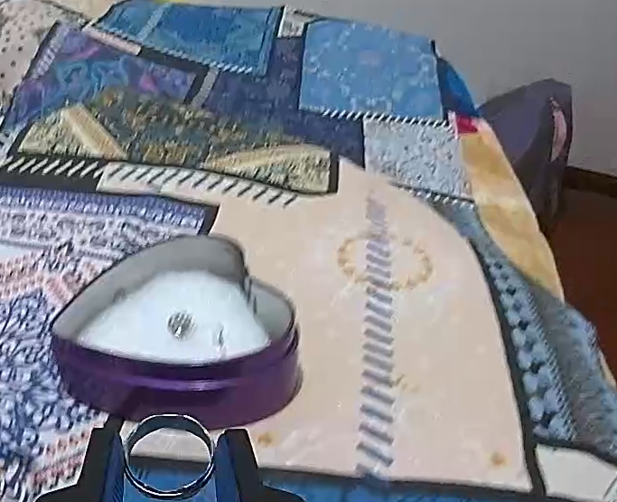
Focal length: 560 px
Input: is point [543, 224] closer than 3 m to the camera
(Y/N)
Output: Y
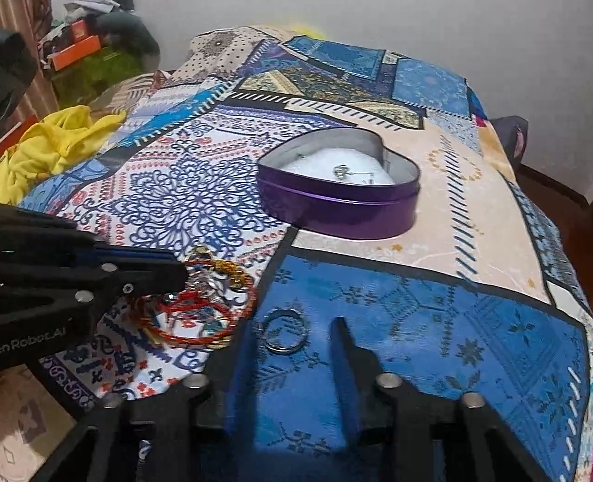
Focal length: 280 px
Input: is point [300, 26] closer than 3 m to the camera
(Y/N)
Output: Y
